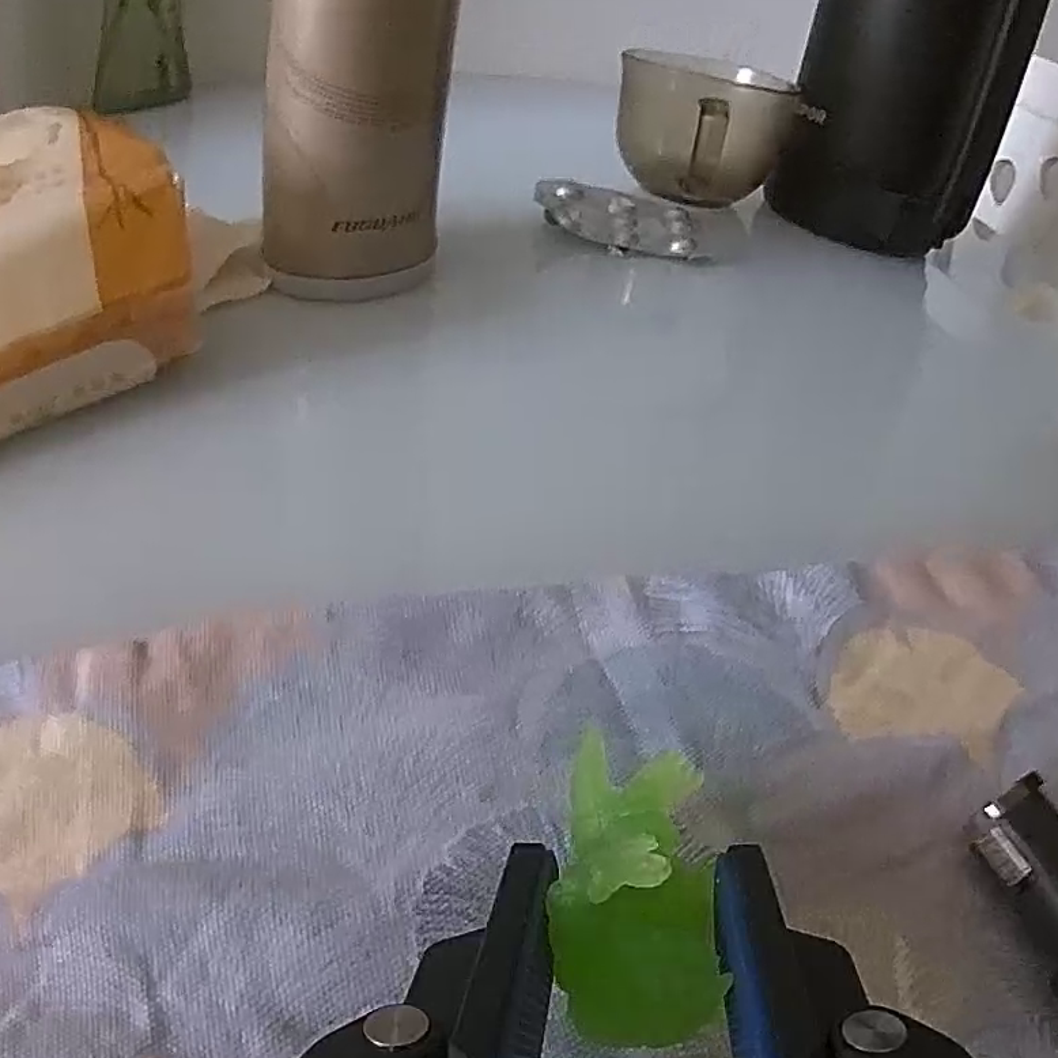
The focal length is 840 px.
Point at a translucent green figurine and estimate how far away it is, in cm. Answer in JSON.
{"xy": [634, 932], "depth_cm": 10.9}
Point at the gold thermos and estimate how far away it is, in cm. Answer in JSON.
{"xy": [369, 48], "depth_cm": 21.5}
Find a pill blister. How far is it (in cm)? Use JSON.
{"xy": [627, 225], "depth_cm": 36.7}
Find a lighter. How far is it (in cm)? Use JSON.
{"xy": [1028, 857], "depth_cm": 14.5}
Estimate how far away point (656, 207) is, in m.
0.388
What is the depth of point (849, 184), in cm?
40.8
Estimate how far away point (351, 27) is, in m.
0.207
